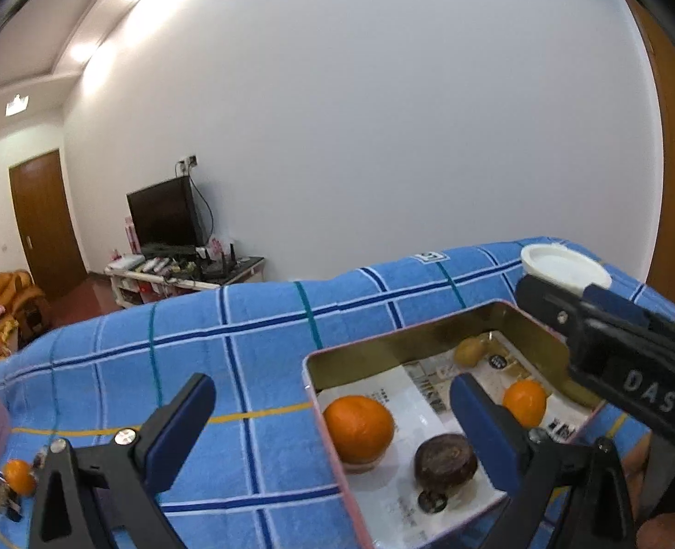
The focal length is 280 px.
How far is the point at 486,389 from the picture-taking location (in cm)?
19.9

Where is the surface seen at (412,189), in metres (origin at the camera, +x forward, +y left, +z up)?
(1.100, -0.310, 0.354)

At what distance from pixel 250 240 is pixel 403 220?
84.9 cm

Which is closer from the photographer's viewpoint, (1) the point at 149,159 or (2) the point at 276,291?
(2) the point at 276,291

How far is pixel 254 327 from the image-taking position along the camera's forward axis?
0.241 meters

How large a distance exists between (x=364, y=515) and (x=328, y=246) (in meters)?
1.273

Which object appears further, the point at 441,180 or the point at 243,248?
the point at 243,248

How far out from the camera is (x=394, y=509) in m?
0.122

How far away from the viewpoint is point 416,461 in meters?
0.138

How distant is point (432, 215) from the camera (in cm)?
111.1

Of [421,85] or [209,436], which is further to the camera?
[421,85]

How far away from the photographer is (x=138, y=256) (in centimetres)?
178.9

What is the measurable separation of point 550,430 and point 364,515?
15.2 cm

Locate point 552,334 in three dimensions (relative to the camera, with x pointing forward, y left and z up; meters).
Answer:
(0.184, -0.182, -0.046)

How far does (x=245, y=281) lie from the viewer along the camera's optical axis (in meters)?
1.416

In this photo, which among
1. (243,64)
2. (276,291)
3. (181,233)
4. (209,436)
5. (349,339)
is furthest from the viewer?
(181,233)

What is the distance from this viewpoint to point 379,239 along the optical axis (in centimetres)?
124.8

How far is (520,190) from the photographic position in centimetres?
91.0

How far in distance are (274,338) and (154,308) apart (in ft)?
0.439

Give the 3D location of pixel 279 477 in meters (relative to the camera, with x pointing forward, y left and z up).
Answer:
(0.147, 0.038, -0.132)

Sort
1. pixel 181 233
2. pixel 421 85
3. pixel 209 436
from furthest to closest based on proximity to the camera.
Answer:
pixel 181 233 → pixel 421 85 → pixel 209 436

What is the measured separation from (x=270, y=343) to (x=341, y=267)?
45.27 inches

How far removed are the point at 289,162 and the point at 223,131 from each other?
0.473 m
